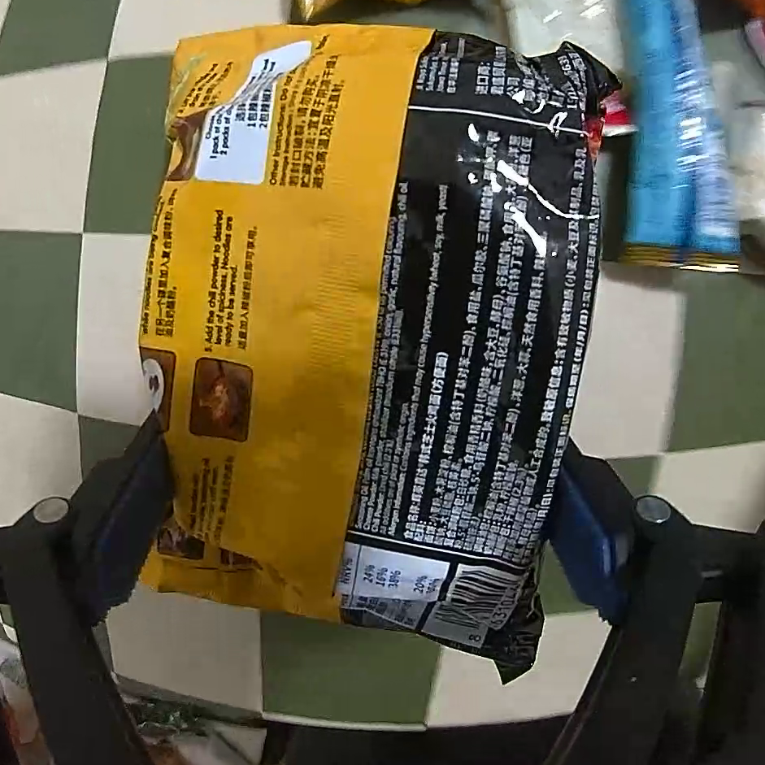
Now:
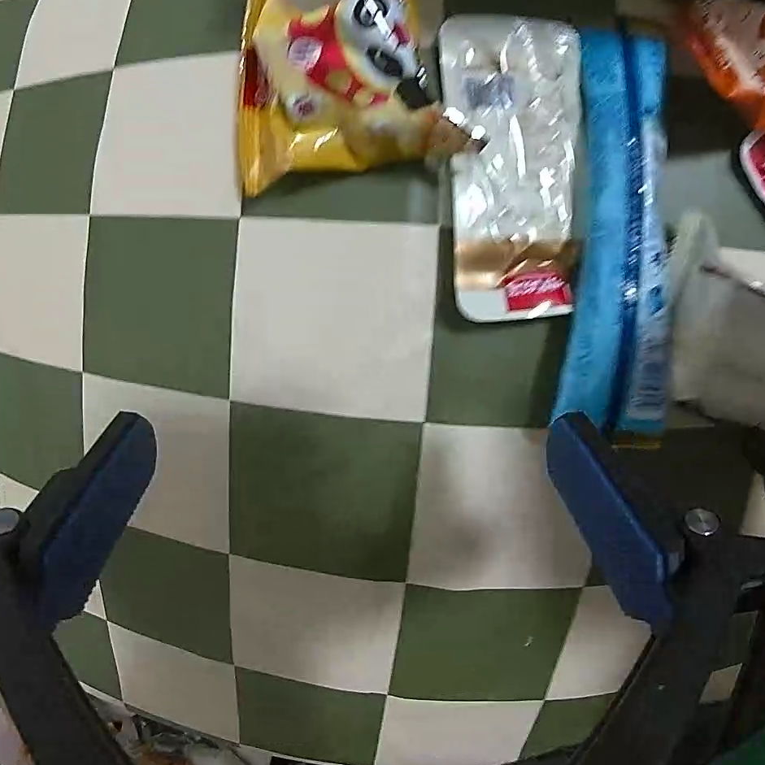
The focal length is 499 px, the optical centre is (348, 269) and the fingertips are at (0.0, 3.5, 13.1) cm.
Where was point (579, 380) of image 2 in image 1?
[650, 194]
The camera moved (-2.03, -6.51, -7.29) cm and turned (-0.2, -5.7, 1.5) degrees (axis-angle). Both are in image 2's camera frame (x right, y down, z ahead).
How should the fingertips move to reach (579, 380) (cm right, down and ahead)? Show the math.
In image 1: (650, 194)
Lens distortion: too large to triangulate
Depth by eye ≈ 16.2 cm
Right of the camera ≈ 8.3 cm
Down from the camera ≈ 4.0 cm
Offset = (right, down, depth) - fingertips = (8.3, 4.0, 16.2) - (0.0, 3.5, 13.1) = (8.3, 0.5, 3.1) cm
Between the fingers? no
